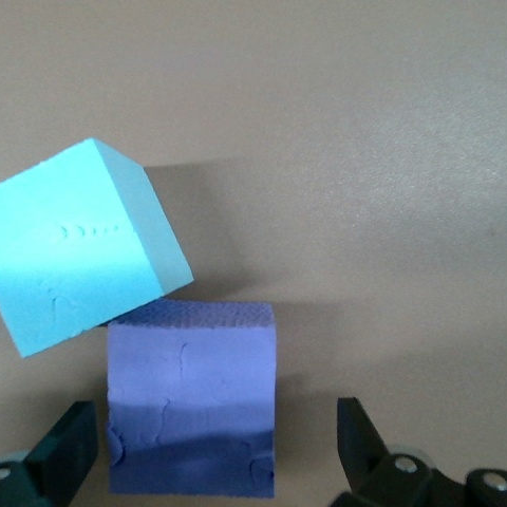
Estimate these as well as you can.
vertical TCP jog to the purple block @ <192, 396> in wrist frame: 1.3 centimeters up.
